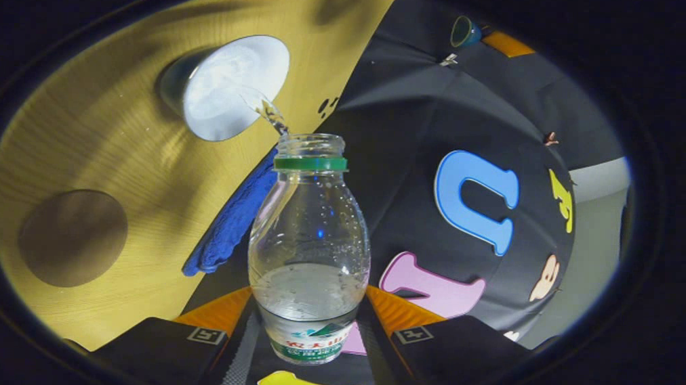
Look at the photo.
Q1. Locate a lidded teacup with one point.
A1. Not found

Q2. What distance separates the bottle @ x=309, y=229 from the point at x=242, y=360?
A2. 8.3cm

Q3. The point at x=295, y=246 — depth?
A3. 8.7cm

